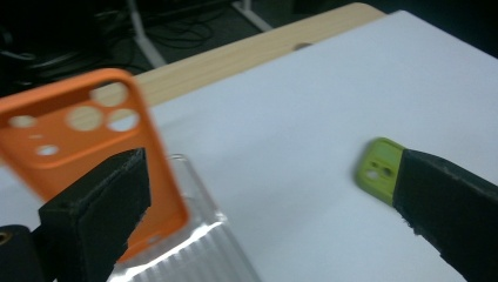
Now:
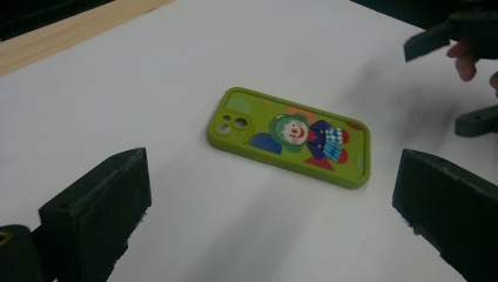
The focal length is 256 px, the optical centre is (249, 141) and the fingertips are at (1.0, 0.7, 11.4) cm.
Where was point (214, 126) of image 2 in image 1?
[363, 170]
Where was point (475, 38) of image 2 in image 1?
out of view
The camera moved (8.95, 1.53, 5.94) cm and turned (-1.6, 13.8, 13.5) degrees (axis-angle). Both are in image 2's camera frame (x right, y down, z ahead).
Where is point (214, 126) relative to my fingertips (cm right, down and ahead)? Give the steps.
Match in image 1: (363, 170)
Lens distortion: small
Without the rotation = (363, 170) rotated by (1.6, -13.8, -13.5) degrees = (298, 143)
Shift in x = 298 − 214 = 84 px
Pixels from centre = 298 − 249 = 49 px
Depth = (focal length × move right − pixels from centre × move ahead) ÷ shift = (256 × 8.95 − 49 × 5.94) ÷ 84 = (2291.2 − 291.06) ÷ 84 = 2000.14 ÷ 84 = 23.8 cm
Right of the camera = (x − centre x) × depth ÷ focal length = (214 − 249) × 23.8 ÷ 256 = -3.3 cm
Down from the camera = (y − centre y) × depth ÷ focal length = (126 − 141) × 23.8 ÷ 256 = -1.4 cm
From the fingertips = (right, down, depth) − fingertips = (-3.3, -1.4, 23.8) − (1.0, 0.7, 11.4) = (-4.3, -2.1, 12.4) cm
If I closed now, would that point be between the fingertips? no
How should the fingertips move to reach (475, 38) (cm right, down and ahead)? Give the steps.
Match in image 1: out of view, so can't triangulate
Estimated depth ≈ 22.8 cm
Right of the camera ≈ 20.3 cm
Down from the camera ≈ -9.3 cm
From the fingertips = (right, down, depth) − fingertips = (20.3, -9.3, 22.8) − (1.0, 0.7, 11.4) = (19.3, -10.0, 11.4) cm
If I closed now, would that point be between the fingertips? no
